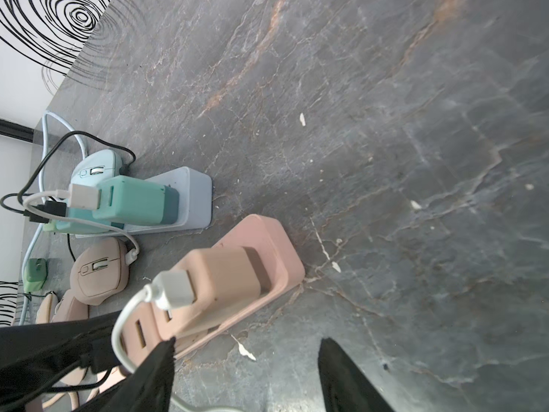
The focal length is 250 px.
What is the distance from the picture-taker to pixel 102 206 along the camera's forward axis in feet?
0.51

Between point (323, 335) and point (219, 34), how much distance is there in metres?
0.24

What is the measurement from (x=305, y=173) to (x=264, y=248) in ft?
0.17

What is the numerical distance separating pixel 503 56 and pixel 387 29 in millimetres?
55

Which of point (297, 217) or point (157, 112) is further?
point (157, 112)

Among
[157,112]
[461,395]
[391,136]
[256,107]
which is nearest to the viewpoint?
[461,395]

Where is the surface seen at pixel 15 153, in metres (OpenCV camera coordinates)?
(-0.738, -0.139, 0.633)

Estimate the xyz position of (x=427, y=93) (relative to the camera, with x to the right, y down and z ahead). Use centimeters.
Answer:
(7.4, -5.2, 13.3)

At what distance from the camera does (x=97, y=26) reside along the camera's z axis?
0.43 metres

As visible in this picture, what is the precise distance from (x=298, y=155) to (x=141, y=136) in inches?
8.54

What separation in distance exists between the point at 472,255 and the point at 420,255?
0.02m

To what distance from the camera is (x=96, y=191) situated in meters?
0.16

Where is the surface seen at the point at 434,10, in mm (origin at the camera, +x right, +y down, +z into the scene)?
(79, -91, 136)

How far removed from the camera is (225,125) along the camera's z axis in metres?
0.21

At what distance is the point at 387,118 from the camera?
5.55 inches

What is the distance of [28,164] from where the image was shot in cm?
65.4

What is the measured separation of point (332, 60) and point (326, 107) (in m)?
0.03

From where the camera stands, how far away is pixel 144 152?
27.7cm

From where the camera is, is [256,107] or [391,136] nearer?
[391,136]

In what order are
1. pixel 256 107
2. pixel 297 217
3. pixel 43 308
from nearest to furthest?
pixel 297 217
pixel 256 107
pixel 43 308

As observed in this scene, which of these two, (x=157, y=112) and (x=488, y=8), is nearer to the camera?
(x=488, y=8)

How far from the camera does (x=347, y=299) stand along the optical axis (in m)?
0.14

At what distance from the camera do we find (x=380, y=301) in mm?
131
